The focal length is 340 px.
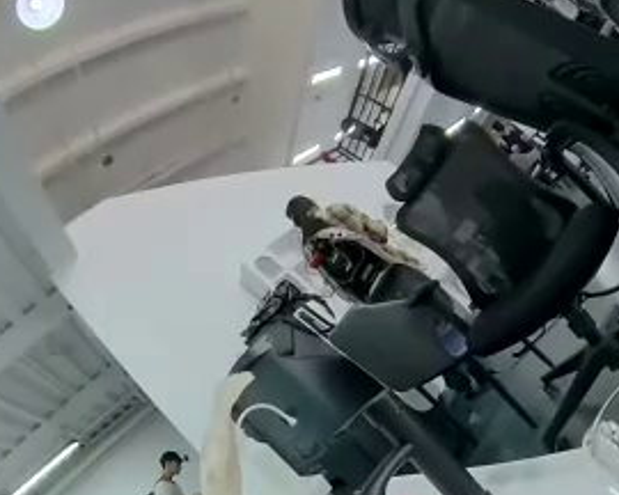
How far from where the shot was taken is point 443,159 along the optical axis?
1447 millimetres

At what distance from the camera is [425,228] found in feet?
4.782

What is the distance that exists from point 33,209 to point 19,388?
2032 millimetres

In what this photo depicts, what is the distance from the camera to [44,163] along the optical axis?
174.20 inches

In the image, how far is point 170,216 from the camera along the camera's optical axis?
325.4 centimetres

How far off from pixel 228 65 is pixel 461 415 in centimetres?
664.4

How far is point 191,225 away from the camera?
3.193 meters

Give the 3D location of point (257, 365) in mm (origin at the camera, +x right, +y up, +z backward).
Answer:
(-210, -495, -1405)

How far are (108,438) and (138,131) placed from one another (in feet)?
15.936

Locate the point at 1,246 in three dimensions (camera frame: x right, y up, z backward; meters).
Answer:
(-1.803, 0.136, -1.617)

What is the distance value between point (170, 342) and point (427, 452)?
1975 mm

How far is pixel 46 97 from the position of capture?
401.3 cm

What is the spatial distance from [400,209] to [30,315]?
2530mm

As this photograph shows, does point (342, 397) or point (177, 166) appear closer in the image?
point (342, 397)

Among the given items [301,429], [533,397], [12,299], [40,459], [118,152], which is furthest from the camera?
[118,152]

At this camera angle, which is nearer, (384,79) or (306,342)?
(306,342)

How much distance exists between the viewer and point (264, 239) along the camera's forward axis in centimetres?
316.5

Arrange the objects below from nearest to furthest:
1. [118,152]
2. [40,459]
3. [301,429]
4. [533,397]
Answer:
[533,397] < [301,429] < [40,459] < [118,152]

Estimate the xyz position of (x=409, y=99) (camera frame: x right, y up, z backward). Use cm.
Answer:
(146.5, 216.8, -525.5)

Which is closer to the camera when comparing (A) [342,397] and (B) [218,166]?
(A) [342,397]

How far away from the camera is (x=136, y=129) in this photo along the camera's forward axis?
5410 mm

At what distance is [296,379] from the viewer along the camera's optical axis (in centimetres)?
133.9

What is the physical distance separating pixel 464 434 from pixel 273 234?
7.621 ft
